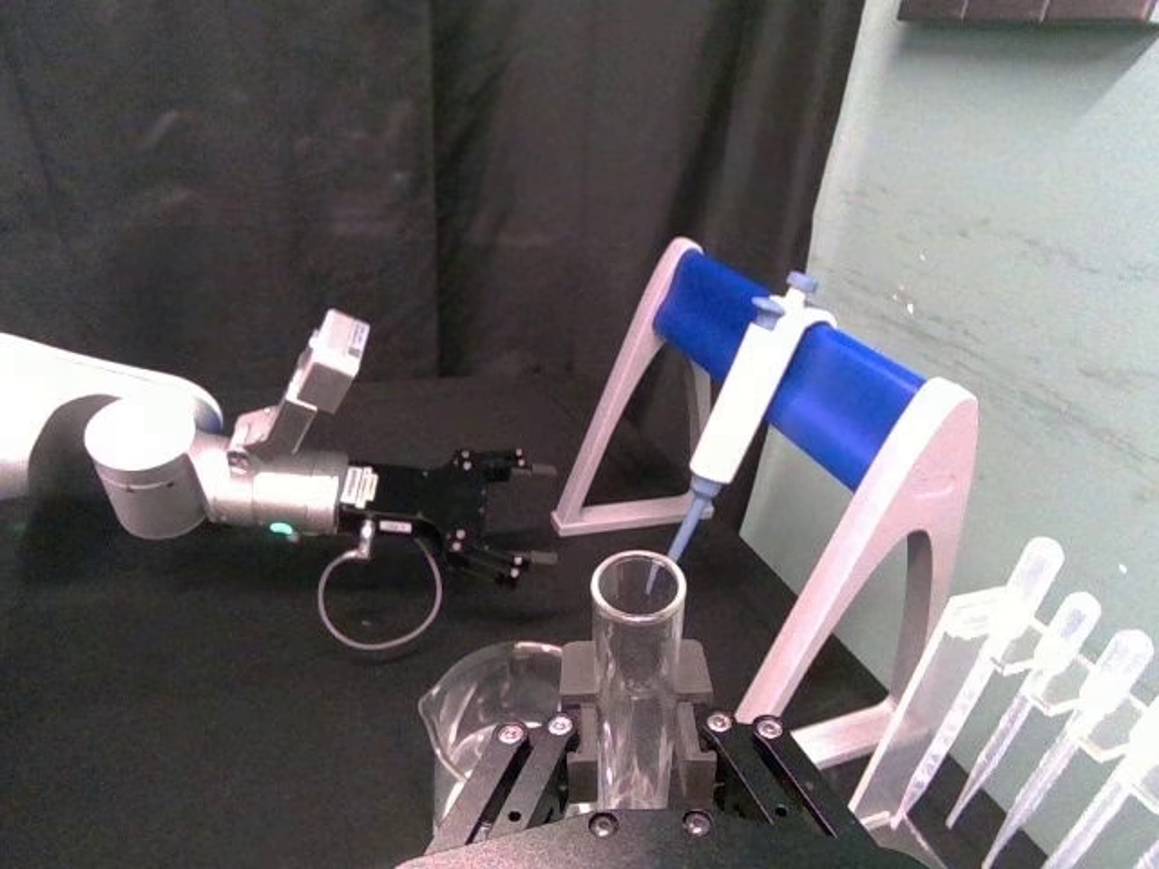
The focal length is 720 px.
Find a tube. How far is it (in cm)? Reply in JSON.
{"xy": [638, 587], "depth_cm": 14.1}
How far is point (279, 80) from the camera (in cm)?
69.5
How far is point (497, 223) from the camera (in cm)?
86.3
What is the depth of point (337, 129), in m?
0.734
